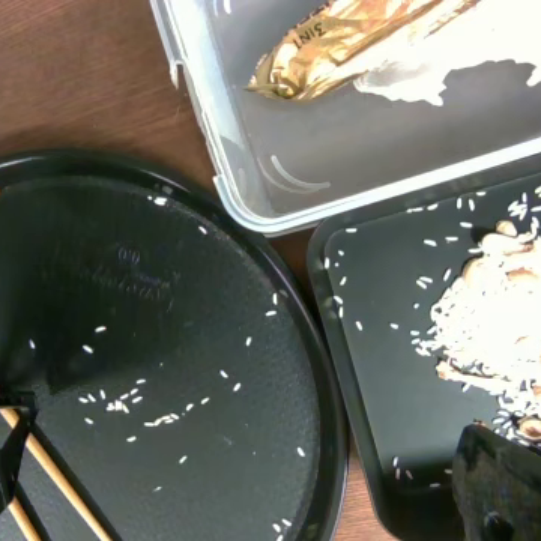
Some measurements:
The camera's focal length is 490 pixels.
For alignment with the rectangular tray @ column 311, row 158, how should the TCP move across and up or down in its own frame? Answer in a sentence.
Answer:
Move the gripper 53 mm to the right and 11 mm up.
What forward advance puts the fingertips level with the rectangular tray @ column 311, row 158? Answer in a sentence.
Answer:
I'd say 221 mm.
